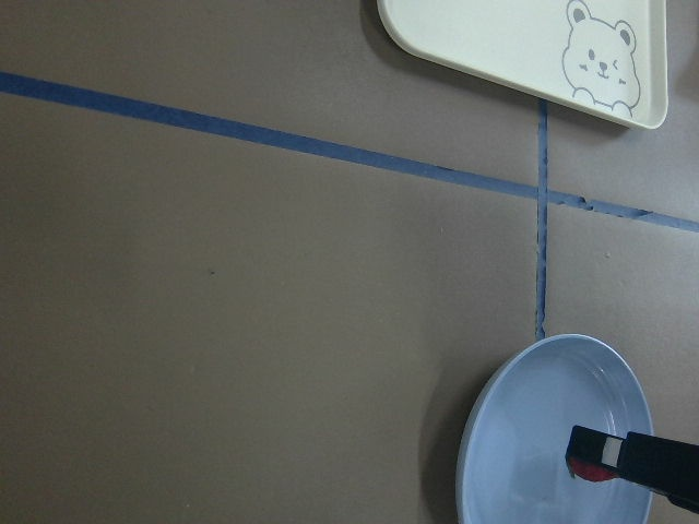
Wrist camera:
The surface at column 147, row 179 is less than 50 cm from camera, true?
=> yes
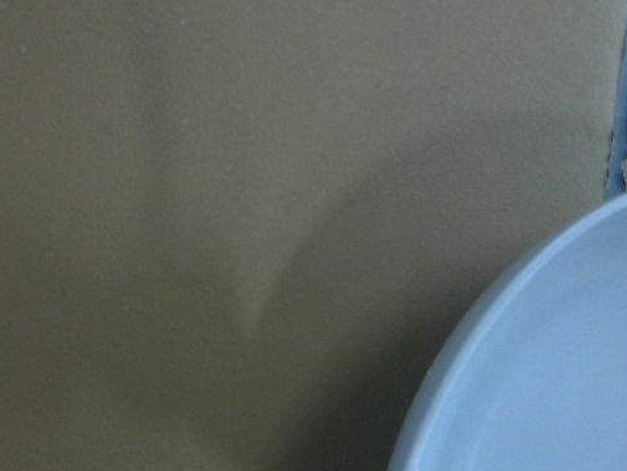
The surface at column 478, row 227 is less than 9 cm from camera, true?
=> no
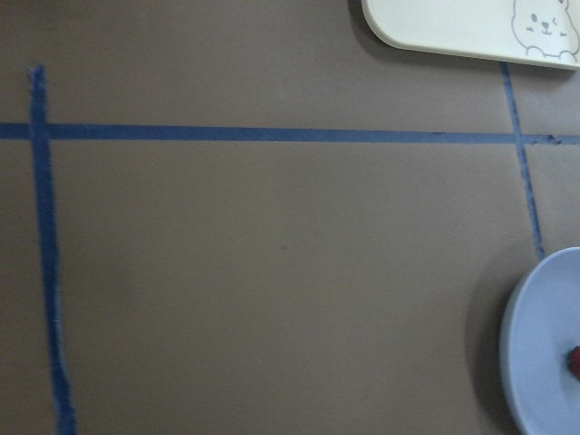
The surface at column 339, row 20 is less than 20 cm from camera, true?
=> no
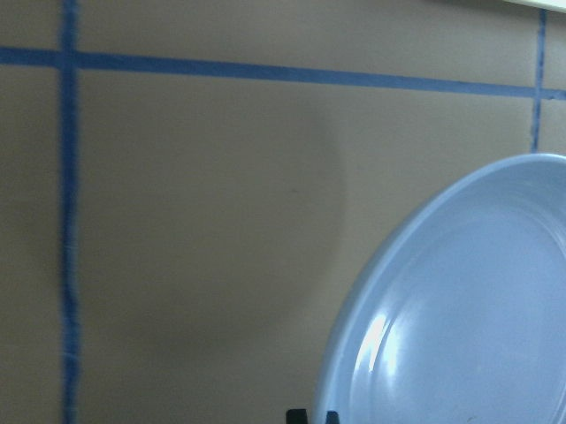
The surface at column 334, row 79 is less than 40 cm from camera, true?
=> yes
